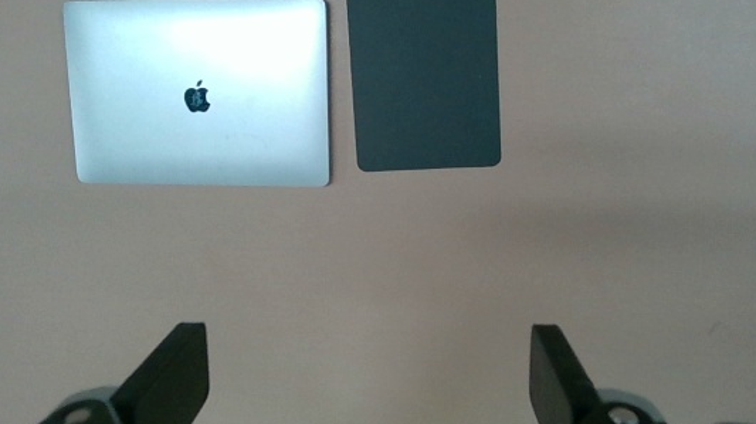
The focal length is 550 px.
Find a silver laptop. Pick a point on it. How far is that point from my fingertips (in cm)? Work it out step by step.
Where the fingertips would meet: at (368, 352), depth: about 16.4 cm
Silver laptop: at (195, 90), depth: about 62.7 cm
Forward = object depth - fingertip depth = 62.7 - 16.4 = 46.3 cm
Right of the fingertips: about -22.8 cm
Down from the fingertips: about -12.5 cm
Distance = sqrt(forward^2 + right^2 + down^2) = sqrt(46.3^2 + (-22.8)^2 + (-12.5)^2) = 53.1 cm
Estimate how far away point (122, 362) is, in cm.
68.8
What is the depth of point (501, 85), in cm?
61.4
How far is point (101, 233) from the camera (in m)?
0.67
